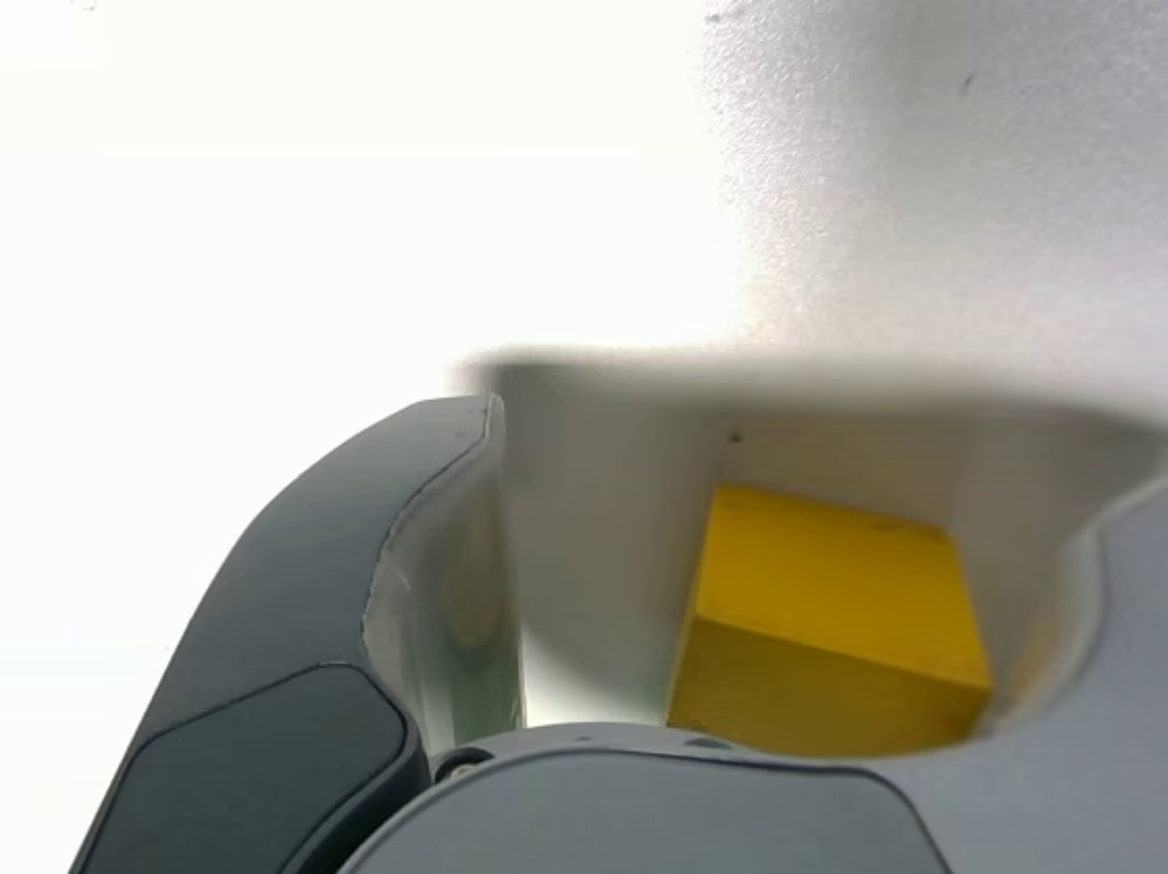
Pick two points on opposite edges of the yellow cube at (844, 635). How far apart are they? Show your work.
Real size ≈ 4.2 cm
Edge pixels: (693, 605), (987, 664)
Apparent size = √((987 - 693)² + (664 - 605)²) = 300 px
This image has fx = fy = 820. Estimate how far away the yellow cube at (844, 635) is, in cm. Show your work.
Distance from the camera = focal length · real size / apparent size = 820 · 4.2 / 300 = 11.5 cm
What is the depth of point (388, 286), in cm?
14.9
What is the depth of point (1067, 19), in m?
0.100
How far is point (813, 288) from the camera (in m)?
0.126
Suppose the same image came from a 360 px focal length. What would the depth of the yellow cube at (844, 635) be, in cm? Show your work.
Distance from the camera = focal length · real size / apparent size = 360 · 4.2 / 300 = 5.0 cm
